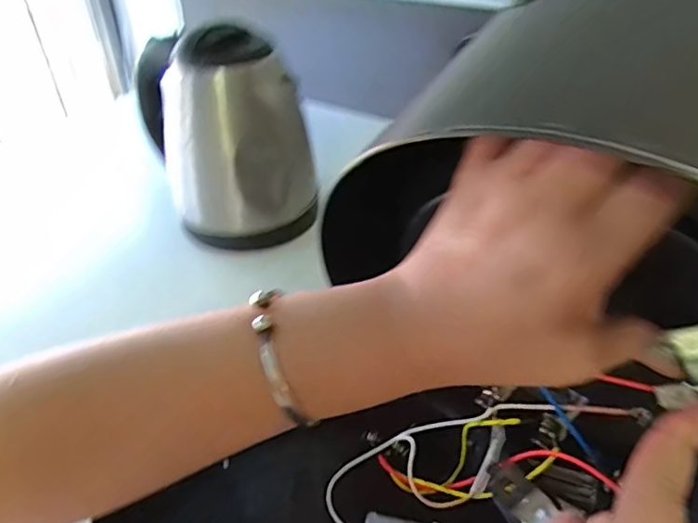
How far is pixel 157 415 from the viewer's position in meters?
0.214

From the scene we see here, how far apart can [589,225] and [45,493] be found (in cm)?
22.9

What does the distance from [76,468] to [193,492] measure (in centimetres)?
10.8

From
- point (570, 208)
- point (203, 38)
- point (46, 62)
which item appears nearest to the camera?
point (570, 208)

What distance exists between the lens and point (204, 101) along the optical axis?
47.9 cm

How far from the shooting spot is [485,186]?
209 millimetres

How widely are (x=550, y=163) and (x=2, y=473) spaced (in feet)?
0.770

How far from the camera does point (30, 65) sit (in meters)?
0.892

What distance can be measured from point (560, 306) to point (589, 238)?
0.026 metres

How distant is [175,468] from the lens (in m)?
0.230

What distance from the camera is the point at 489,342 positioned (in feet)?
0.664

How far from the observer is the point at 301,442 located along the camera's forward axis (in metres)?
0.333

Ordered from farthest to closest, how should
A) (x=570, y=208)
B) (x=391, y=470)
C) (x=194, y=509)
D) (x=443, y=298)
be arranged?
(x=391, y=470)
(x=194, y=509)
(x=443, y=298)
(x=570, y=208)

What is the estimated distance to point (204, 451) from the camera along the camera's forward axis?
9.02 inches

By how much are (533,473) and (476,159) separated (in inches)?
6.89

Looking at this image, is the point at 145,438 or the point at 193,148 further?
the point at 193,148

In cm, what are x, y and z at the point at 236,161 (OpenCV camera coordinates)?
(-10.4, -9.1, 48.6)

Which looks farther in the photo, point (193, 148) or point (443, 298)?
point (193, 148)

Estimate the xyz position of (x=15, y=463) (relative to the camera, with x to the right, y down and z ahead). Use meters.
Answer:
(-0.130, 0.079, 0.198)

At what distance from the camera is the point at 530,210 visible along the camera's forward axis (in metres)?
0.191

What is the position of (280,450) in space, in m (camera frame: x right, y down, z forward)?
(-0.043, 0.117, 0.329)

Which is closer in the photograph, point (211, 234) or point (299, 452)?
point (299, 452)
